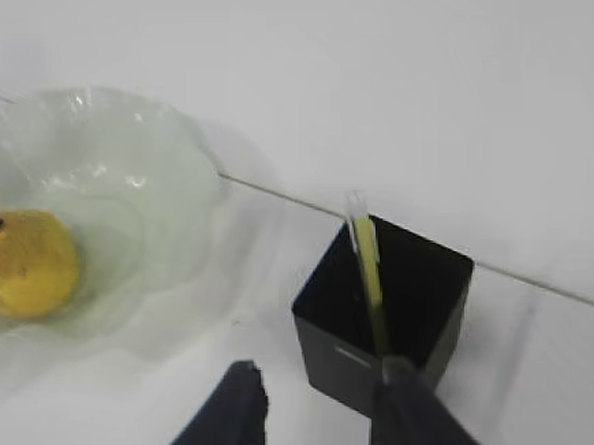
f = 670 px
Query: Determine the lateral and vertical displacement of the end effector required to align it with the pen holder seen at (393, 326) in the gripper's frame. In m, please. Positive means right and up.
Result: +0.056, -0.156
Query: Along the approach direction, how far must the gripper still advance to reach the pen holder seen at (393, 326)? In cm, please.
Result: 26.7
